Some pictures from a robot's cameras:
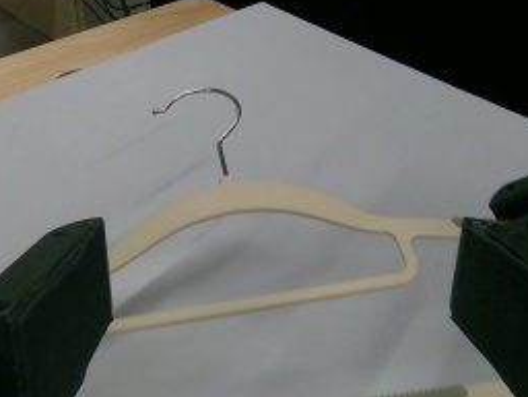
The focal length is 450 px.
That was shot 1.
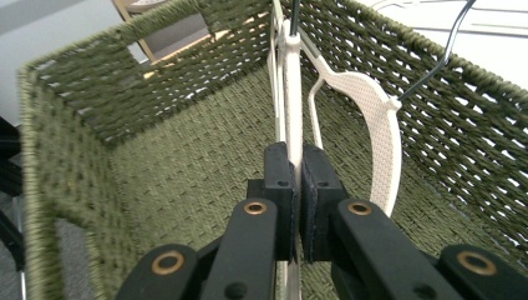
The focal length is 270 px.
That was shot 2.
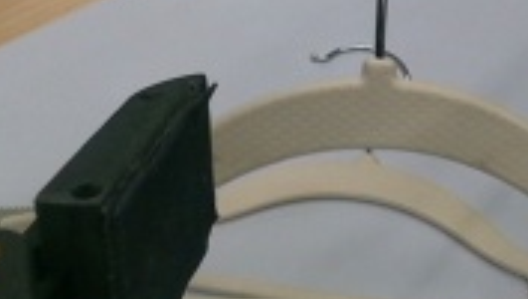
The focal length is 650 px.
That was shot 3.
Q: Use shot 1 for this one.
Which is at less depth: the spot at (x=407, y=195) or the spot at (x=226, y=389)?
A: The spot at (x=226, y=389) is in front.
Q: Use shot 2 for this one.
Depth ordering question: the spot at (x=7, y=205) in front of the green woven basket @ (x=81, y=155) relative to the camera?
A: no
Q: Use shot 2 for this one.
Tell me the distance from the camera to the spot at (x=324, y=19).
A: 247 mm or so.
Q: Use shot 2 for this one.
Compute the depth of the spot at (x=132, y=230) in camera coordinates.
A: About 255 mm from the camera.
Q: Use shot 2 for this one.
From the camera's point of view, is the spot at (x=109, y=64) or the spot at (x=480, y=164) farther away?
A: The spot at (x=109, y=64) lies farther out.
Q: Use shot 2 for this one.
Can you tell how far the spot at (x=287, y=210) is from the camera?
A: Around 79 mm.
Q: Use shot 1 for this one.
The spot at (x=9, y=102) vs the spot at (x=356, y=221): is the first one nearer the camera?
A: no
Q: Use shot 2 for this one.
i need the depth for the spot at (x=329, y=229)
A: 79 mm.
